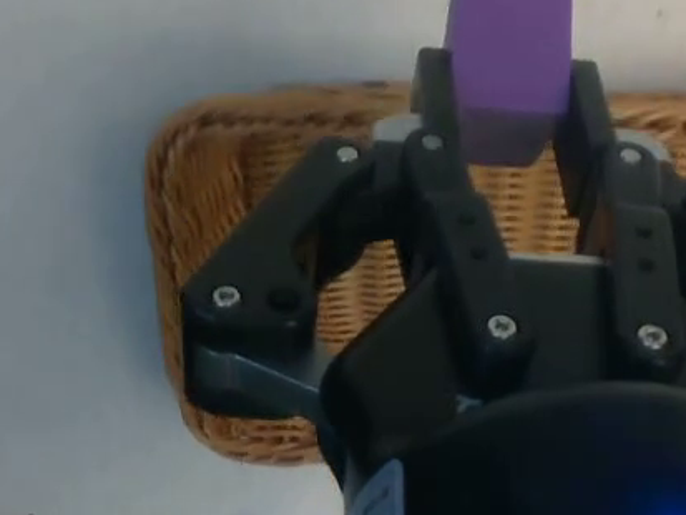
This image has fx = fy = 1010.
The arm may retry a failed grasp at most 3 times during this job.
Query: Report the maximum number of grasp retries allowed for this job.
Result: The arm may retry a failed grasp at most 3 times.
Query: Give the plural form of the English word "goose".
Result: Geese
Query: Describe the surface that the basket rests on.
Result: A plain, pale surface
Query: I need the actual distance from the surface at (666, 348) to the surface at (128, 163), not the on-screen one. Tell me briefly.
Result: 35.2 cm
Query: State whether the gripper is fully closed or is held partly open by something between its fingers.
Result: Partly open, holding something
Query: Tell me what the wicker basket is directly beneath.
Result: The gripper and the purple block
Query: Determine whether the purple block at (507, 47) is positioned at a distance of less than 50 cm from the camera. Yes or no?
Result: yes
